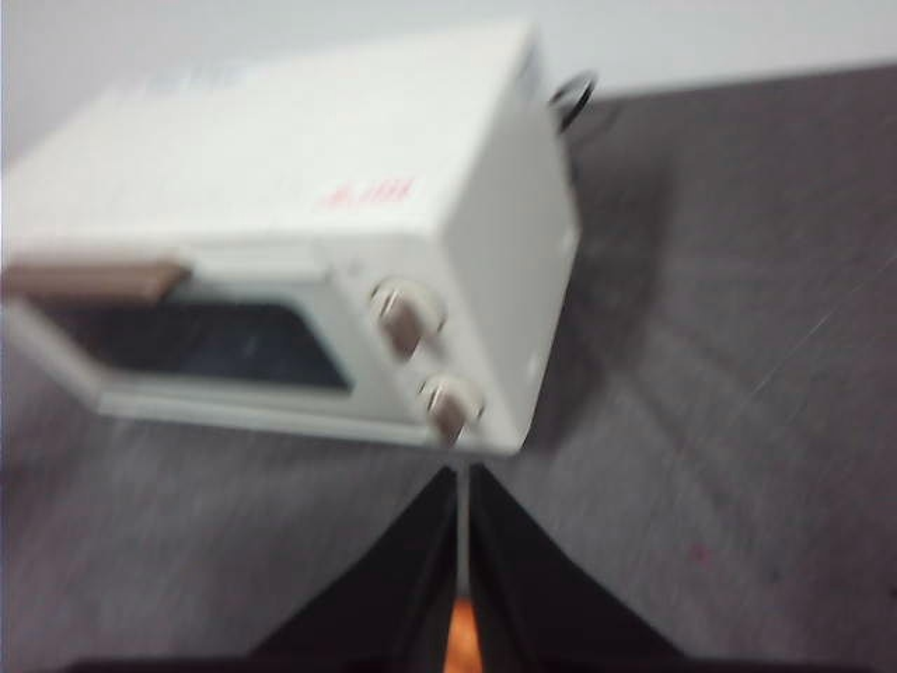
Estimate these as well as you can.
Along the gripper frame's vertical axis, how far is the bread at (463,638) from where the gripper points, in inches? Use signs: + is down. 7.2
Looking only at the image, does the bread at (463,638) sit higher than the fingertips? no
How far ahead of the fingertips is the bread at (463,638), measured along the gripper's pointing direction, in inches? 5.3
